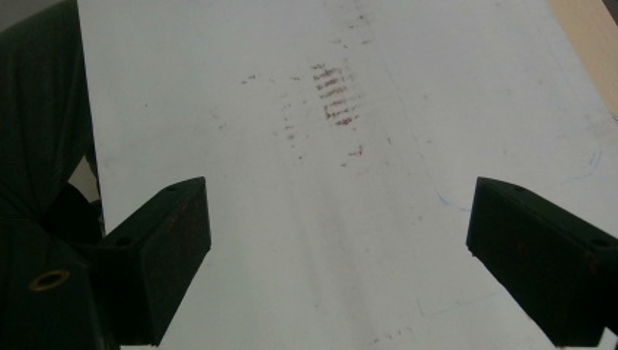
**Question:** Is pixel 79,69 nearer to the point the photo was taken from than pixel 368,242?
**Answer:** No.

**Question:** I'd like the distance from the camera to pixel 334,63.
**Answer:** Approximately 32.9 cm.

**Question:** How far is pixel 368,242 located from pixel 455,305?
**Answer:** Approximately 9.1 cm.

